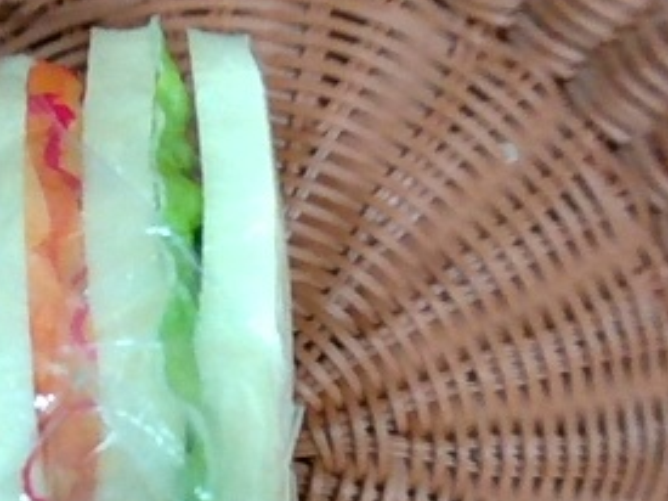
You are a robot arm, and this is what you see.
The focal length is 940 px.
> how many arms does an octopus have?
Eight
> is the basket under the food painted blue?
No, it's brown
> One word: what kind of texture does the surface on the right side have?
Woven
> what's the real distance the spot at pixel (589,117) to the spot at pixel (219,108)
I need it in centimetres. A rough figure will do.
Straight line: 10 cm.
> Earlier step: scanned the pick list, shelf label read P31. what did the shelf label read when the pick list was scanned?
P31
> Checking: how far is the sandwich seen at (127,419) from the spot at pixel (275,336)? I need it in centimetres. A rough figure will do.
Looks like 2 cm.
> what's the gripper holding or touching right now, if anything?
Can't tell, no gripper in view
